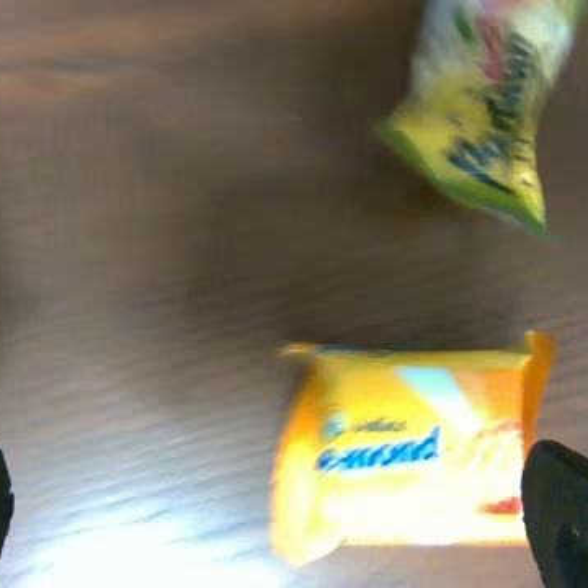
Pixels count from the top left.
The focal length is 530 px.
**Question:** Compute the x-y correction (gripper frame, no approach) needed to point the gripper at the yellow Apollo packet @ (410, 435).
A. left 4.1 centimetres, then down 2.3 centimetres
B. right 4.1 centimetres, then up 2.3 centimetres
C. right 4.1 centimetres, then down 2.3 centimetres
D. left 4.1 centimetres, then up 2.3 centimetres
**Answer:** C

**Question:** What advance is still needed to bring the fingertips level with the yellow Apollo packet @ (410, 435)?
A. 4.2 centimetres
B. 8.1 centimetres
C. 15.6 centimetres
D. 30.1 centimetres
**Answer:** A

